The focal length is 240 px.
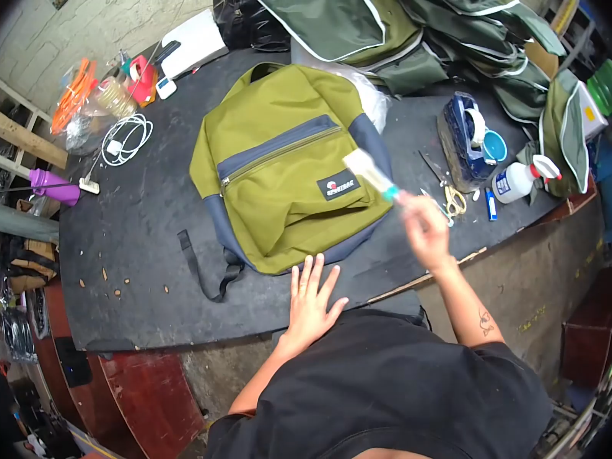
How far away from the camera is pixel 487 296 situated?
45.66 inches

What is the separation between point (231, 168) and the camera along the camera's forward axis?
0.372m

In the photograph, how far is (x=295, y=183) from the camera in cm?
37.3

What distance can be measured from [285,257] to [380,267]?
186 millimetres

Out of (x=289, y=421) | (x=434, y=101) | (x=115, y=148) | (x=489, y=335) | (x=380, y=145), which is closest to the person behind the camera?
(x=289, y=421)

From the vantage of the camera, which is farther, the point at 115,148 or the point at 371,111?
the point at 115,148

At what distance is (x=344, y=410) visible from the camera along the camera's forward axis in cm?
17.1

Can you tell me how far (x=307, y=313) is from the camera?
1.267 ft

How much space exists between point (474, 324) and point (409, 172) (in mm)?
339

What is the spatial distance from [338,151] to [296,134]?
0.077m

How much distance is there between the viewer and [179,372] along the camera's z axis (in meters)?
1.083

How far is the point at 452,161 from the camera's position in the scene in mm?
445

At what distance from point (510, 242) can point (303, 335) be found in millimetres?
1470

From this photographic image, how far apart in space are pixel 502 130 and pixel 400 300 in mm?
573

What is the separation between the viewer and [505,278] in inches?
42.92

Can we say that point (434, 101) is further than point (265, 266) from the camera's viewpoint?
Yes

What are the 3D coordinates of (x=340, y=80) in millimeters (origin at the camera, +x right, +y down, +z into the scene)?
(71, -304, 410)

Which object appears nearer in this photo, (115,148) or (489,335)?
(489,335)

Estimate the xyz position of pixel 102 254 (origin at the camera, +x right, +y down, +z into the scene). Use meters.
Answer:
(-0.588, 0.072, 0.490)

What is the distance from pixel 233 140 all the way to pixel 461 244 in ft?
1.707

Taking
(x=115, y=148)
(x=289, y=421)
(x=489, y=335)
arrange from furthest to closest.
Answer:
(x=115, y=148) > (x=489, y=335) > (x=289, y=421)

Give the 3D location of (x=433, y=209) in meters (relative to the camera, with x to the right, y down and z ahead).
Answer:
(0.178, -0.028, 0.295)

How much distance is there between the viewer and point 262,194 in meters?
0.372
